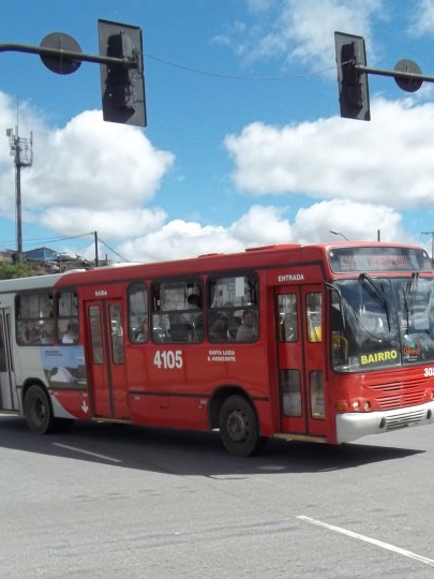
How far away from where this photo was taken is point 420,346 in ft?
38.5

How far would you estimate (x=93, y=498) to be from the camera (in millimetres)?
9525

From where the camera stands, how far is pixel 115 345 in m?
14.2

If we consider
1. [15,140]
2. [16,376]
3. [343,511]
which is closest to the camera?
[343,511]

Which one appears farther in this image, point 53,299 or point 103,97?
point 53,299

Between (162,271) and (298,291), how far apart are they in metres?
2.78

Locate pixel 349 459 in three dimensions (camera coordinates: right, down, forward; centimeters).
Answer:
(186, 238, 1170)

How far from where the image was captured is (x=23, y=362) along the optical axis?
16253mm

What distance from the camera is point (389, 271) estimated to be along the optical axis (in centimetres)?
1155

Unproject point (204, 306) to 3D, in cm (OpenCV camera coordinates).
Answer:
(-19, 25, 1259)

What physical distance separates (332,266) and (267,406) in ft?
7.15

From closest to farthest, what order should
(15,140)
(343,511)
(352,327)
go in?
(343,511) < (352,327) < (15,140)

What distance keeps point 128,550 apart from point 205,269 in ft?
19.9

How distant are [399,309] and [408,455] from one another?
81.8 inches

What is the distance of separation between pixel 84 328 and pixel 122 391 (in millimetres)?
1522

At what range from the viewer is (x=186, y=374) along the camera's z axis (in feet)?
42.1

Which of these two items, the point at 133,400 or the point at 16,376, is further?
the point at 16,376

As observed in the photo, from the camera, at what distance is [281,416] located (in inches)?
453

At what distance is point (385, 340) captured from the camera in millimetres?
11197

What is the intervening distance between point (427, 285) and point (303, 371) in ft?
7.80

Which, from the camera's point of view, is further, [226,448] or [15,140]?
[15,140]

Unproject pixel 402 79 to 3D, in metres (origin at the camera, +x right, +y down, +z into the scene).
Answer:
(3.07, -3.47, 13.86)

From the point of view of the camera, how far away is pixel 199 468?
37.6 feet
